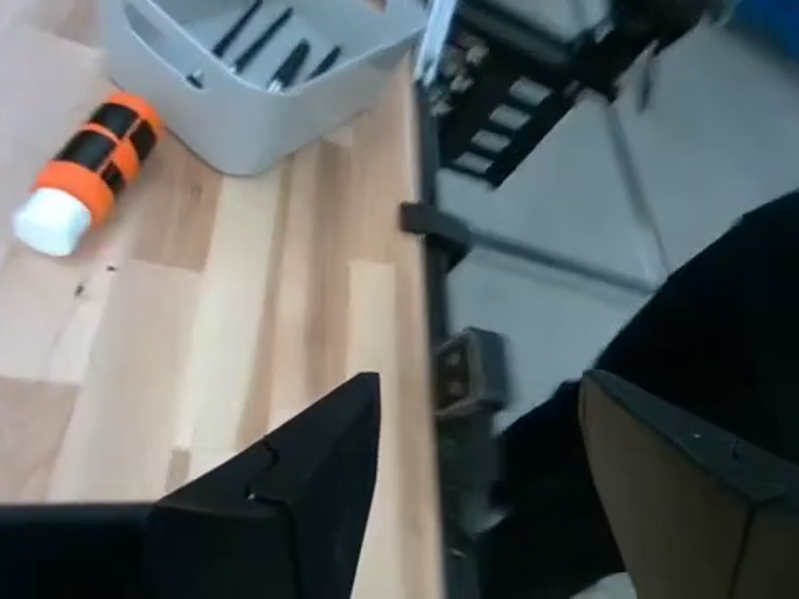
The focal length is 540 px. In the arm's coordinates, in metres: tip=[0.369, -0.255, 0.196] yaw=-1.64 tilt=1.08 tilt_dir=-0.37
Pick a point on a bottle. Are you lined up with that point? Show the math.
Bottle: at (94, 167)
Where the gripper would land, going straight down: (250, 575)
Error right in the picture ≈ -0.128 m
Error up in the picture ≈ 0.173 m
Picture right, in the arm's axes = (cos(yaw), sin(yaw)) = (cos(-1.64), sin(-1.64)) = (-0.069, -0.998)
Picture up, in the arm's axes = (-sin(yaw), cos(yaw)) = (0.998, -0.069)
Move = error right * picture right + error up * picture up = -0.128 * (-0.069, -0.998) + 0.173 * (0.998, -0.069) = (0.181, 0.116) m
Target = tip + move = (0.369, -0.255) + (0.181, 0.116) = (0.550, -0.139) m
Distance to move = sqrt(0.181^2 + 0.116^2) = 0.215 m
Lined up (within 0.02 m)? 0.215 >= 0.02, so no
